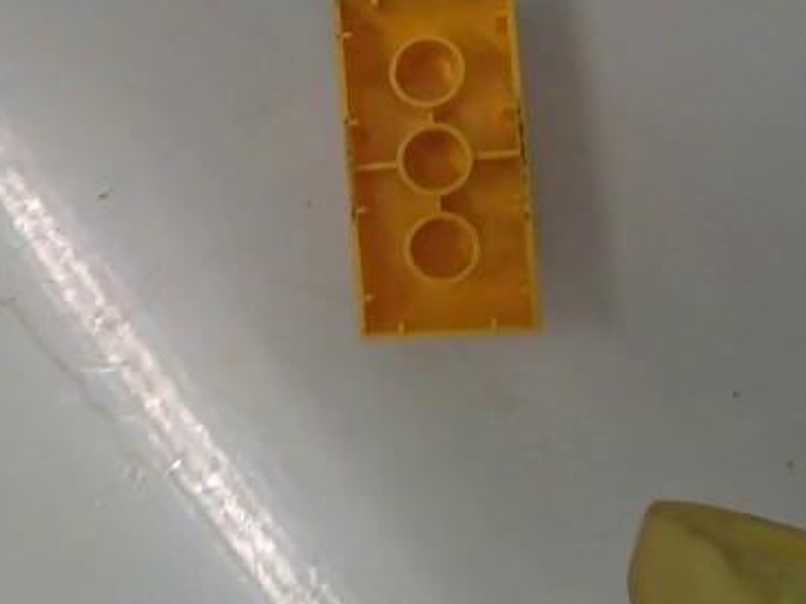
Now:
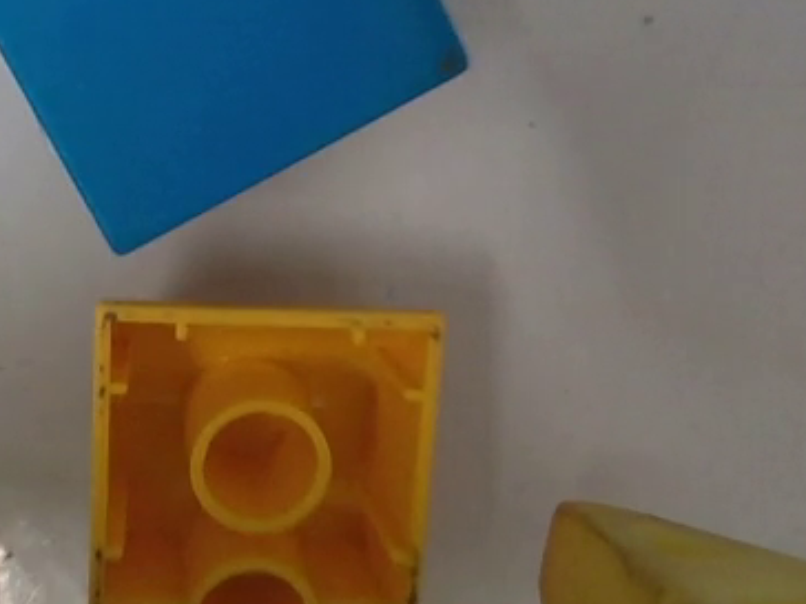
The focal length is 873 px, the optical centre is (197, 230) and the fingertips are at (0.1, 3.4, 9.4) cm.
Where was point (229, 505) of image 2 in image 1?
[412, 95]
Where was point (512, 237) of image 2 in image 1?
out of view
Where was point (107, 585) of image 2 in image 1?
[352, 144]
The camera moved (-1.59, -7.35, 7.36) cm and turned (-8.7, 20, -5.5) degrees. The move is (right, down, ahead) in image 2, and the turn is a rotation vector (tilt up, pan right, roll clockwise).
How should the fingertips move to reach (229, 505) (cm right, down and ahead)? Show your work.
Match in image 1: (412, 95)
Lens distortion: small
With the camera's turn undone = (412, 95) rotated by (8.7, -20, 5.5) degrees = (123, -34)
Parallax in y = -34 - 505 = -539 px
Pixels from centre = -34 - 230 = -264 px
Depth = (focal length * move down - pixels from centre * move ahead) / parallax = (873 * (-7.35) - (-264) * 7.36) / (-539) = (-6416.55 - (-1943.04)) / (-539) = -4473.51 / (-539) = 8.3 cm
Right of the camera = (x - centre x) * depth / focal length = (229 - 197) * 8.3 / 873 = 0.3 cm
Down from the camera = (y - centre y) * depth / focal length = (505 - 230) * 8.3 / 873 = 2.6 cm
Offset = (right, down, depth) - fingertips = (0.3, 2.6, 8.3) - (0.1, 3.4, 9.4) = (0.2, -0.8, -1.1) cm
Between the fingers? maybe
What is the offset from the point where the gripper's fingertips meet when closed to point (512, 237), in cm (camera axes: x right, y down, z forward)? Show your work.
Match in image 1: out of view, so can't triangulate
Depth by eye ≈ 10.2 cm
Right of the camera = (x - centre x) * depth / focal length = (512 - 197) * 10.2 / 873 = 3.7 cm
Down from the camera = (y - centre y) * depth / focal length = (237 - 230) * 10.2 / 873 = 0.1 cm
Offset = (right, down, depth) - fingertips = (3.7, 0.1, 10.2) - (0.1, 3.4, 9.4) = (3.6, -3.3, 0.8) cm
Between the fingers? no
